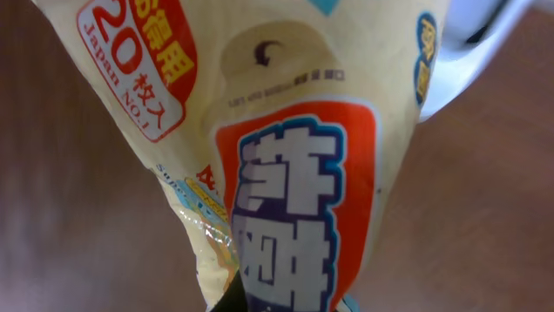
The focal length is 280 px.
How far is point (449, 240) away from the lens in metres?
0.219

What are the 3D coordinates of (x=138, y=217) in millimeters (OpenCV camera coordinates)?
(-118, 52, 238)

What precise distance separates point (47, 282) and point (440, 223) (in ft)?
1.074

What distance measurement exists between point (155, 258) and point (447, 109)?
270 mm

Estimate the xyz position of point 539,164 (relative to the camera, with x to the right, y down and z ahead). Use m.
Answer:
(0.205, 0.006, 0.222)

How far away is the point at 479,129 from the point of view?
0.228 m

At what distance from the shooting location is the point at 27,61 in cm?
26.5

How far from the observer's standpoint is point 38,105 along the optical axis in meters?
0.258

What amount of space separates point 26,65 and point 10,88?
0.085ft

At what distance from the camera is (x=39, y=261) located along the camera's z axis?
9.39 inches

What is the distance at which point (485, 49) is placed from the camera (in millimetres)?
173

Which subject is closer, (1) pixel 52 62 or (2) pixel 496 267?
(2) pixel 496 267

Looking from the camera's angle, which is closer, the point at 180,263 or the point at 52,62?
the point at 180,263

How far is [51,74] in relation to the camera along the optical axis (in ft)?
0.858

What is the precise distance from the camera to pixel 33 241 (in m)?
0.241

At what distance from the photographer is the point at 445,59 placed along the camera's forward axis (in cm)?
17.5

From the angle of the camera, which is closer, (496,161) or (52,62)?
(496,161)

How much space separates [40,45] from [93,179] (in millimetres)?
145

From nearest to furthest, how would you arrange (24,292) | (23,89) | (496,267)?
(496,267) → (24,292) → (23,89)

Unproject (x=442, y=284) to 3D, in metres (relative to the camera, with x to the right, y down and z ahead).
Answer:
(0.126, 0.098, 0.215)

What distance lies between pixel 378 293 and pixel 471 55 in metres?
0.178

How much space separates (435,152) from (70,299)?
0.325m

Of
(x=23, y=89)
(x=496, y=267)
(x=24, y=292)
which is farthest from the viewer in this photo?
(x=23, y=89)
